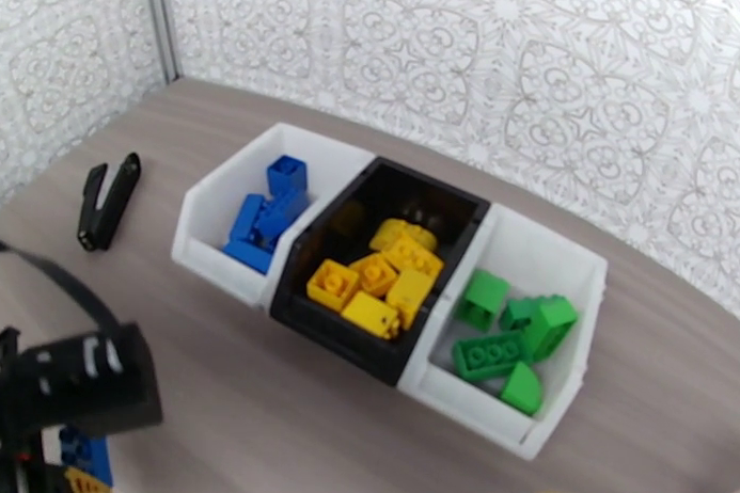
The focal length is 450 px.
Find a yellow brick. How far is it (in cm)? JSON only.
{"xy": [365, 311], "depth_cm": 36.4}
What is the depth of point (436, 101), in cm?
52.9
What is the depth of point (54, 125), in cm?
61.0
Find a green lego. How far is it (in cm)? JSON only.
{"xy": [485, 292], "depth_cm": 37.1}
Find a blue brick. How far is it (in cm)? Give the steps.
Location: (285, 173)
Opposite edges: (267, 178), (307, 171)
Apparent size = sqrt((307 - 267)^2 + (178 - 171)^2) = 41 px
Real size: about 4.3 cm
Depth = focal length * real size / apparent size = 450 * 4.3 / 41 = 47.2 cm
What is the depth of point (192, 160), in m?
0.552
